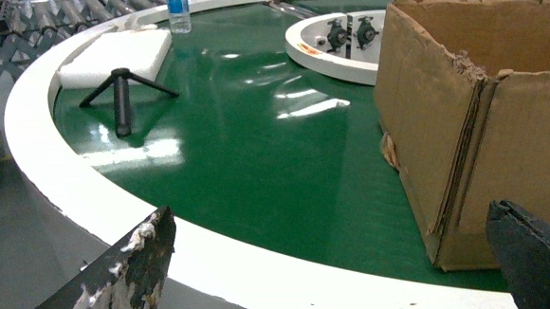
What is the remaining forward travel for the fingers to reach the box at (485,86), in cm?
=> 17.0 cm
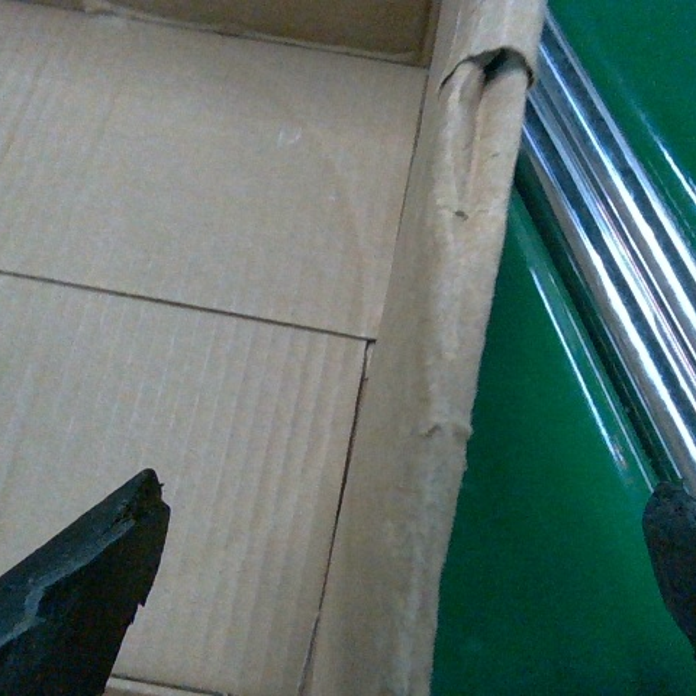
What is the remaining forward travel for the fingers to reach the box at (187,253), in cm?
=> 16.6 cm
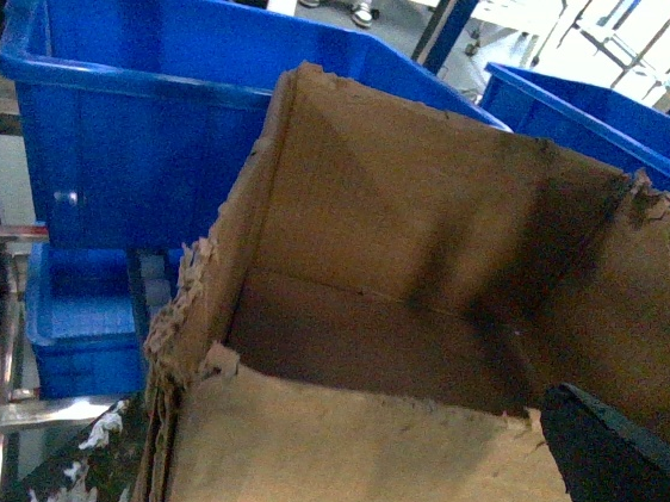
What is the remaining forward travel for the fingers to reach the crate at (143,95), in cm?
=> 32.8 cm
